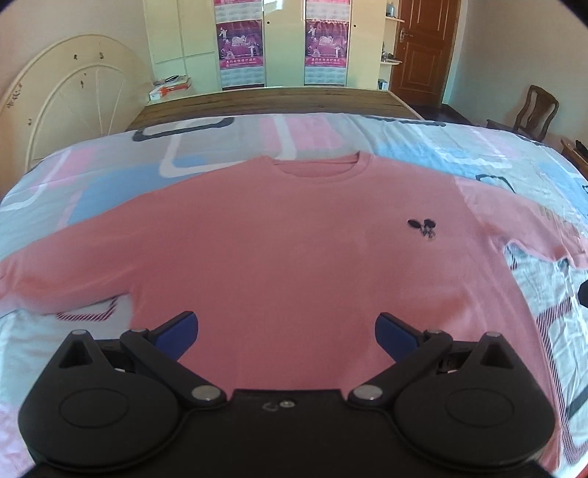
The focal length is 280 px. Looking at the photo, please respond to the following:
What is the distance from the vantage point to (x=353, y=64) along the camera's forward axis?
207.5 centimetres

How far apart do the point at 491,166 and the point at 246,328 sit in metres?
0.613

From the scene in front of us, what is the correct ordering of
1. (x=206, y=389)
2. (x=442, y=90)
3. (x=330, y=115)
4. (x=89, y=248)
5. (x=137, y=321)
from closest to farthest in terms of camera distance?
(x=206, y=389), (x=137, y=321), (x=89, y=248), (x=330, y=115), (x=442, y=90)

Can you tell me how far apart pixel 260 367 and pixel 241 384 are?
0.076 ft

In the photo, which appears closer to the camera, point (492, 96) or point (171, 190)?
point (171, 190)

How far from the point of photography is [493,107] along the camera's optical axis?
6.714ft

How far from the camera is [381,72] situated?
7.831 feet

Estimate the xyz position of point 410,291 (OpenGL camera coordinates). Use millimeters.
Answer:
(138, -47, -284)

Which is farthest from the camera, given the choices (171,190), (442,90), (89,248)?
(442,90)

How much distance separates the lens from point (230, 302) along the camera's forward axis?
0.277 metres

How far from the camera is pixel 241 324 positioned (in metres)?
0.262

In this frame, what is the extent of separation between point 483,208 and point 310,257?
0.331m

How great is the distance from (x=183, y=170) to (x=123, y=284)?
0.239 metres

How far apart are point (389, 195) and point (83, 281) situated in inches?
17.85

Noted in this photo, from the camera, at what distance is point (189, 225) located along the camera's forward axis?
34.5cm

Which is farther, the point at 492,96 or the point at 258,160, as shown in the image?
the point at 492,96

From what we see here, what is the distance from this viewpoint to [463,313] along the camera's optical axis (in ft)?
0.855

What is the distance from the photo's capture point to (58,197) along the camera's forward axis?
40.0cm

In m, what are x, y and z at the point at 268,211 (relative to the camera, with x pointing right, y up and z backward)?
(-0.027, 0.051, -0.361)

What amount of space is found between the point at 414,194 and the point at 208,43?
2.337 metres

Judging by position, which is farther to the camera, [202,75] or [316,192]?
[202,75]

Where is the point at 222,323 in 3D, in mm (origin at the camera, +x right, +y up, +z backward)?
(-66, -74, -262)

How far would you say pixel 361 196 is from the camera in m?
0.385
